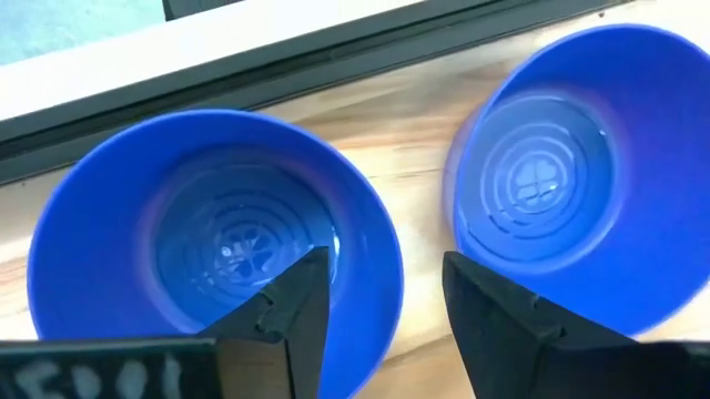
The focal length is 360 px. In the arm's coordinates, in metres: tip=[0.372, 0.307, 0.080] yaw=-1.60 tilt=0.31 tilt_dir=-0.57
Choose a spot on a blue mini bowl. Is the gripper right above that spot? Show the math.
Blue mini bowl: at (205, 197)
Where the gripper would land: (365, 239)
Offset right in the image ≈ -0.069 m
Offset up in the image ≈ 0.018 m
Image right, in the arm's axes = (cos(yaw), sin(yaw)) = (cos(-1.60), sin(-1.60)) = (-0.029, -1.000)
Image up, in the arm's axes = (-sin(yaw), cos(yaw)) = (1.000, -0.029)
Move = offset right × image right + offset up × image up = -0.069 × (-0.029, -1.000) + 0.018 × (1.000, -0.029) = (0.020, 0.068) m
New position = tip + move = (0.372, 0.307) + (0.020, 0.068) = (0.392, 0.375) m
Length of the move = √(0.020² + 0.068²) = 0.071 m
Lined up (within 0.02 m)? 0.071 ≥ 0.02, so no
